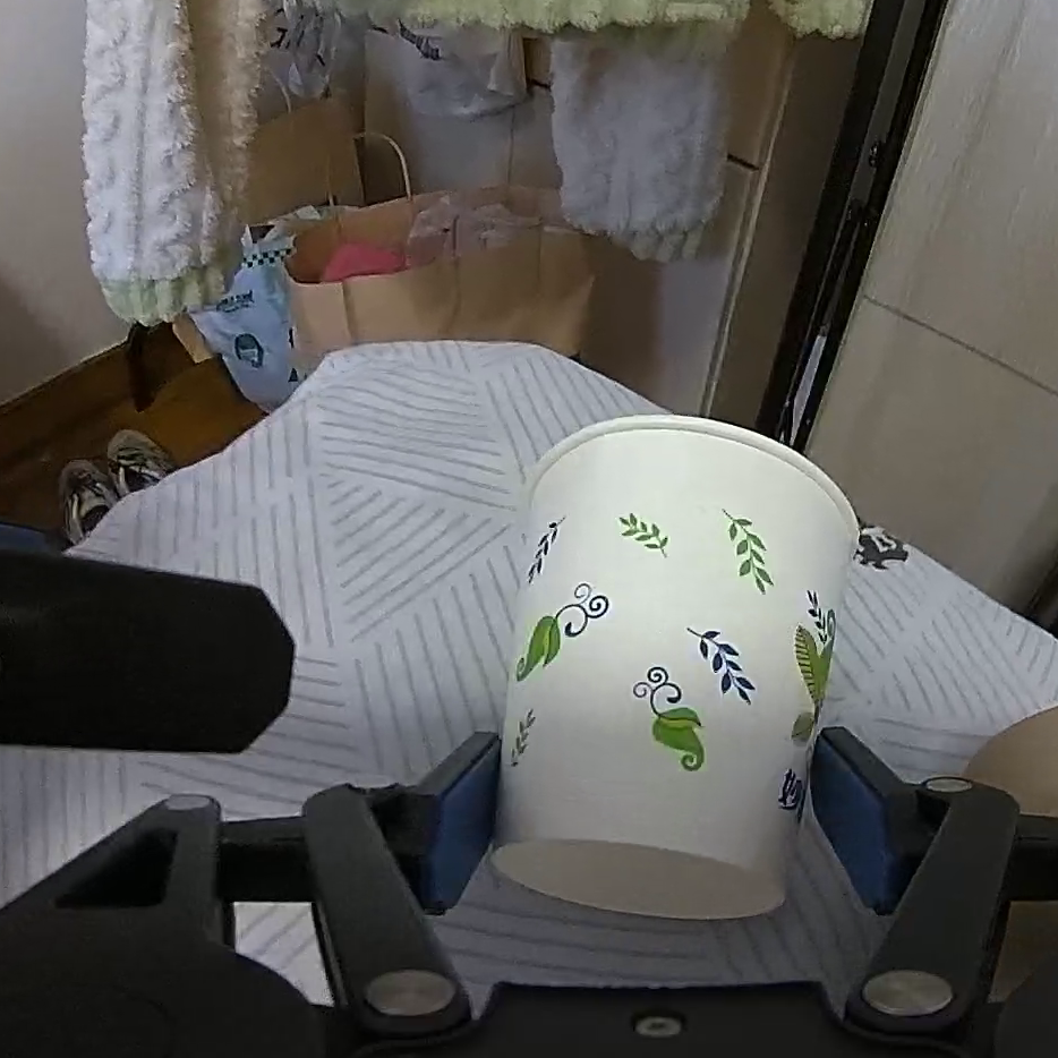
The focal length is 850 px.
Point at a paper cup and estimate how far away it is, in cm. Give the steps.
Position in the image: (684, 548)
Edge pixels: (639, 912), (706, 420)
Apparent span = √((706 - 639)² + (912 - 420)²) = 497 px
Actual span ≈ 8.2 cm
Depth = focal length × actual span / apparent span = 850 × 8.2 / 497 = 14.0 cm
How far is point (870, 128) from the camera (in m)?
0.43
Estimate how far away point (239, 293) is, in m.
0.88
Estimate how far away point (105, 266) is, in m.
0.59
